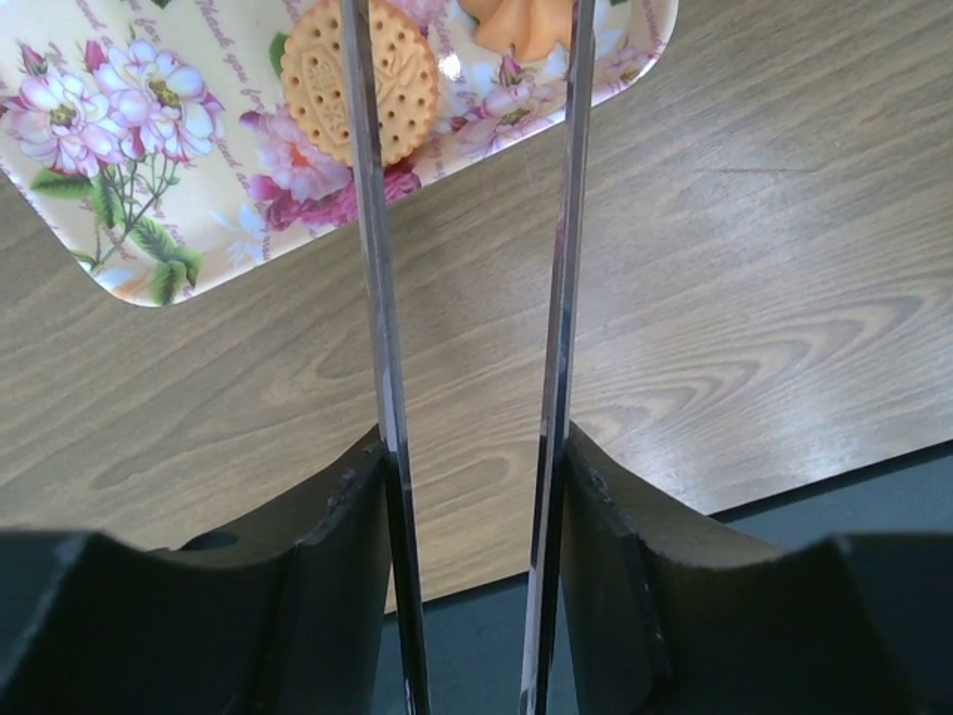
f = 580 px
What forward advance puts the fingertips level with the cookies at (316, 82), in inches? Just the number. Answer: 3.7
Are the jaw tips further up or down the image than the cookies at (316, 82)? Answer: down
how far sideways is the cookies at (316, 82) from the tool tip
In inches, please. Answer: 1.9 left
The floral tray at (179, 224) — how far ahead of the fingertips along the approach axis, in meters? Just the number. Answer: 0.091
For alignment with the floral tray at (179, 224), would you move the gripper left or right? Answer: left
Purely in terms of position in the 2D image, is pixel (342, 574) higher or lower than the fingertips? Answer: lower
